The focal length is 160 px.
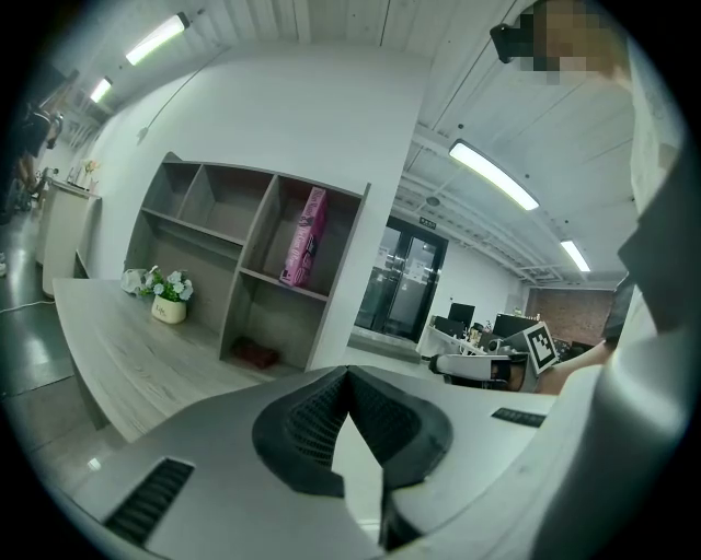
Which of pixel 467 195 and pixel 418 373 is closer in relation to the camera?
pixel 467 195

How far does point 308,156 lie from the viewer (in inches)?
20.89

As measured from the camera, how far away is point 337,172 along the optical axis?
538mm

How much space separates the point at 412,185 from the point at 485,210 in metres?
1.32

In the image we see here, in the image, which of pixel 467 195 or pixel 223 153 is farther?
pixel 467 195

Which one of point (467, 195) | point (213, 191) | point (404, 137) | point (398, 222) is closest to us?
point (213, 191)

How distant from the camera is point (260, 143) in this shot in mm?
518

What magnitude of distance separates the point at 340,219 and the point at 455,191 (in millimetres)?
2521

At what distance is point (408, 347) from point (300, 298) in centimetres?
330.5

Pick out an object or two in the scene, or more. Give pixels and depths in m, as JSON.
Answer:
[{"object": "book", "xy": [307, 237], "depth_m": 0.368}]

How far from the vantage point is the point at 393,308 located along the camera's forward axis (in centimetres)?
332.8

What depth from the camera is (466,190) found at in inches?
78.03

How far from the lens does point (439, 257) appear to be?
11.125ft

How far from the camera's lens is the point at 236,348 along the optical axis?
440mm

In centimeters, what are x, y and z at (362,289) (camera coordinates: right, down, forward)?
(3.3, 3.3, 53.7)

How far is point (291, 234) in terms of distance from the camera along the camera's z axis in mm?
528

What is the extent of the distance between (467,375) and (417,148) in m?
2.37

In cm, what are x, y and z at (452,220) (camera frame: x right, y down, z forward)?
(199.7, -117.1, 288.3)
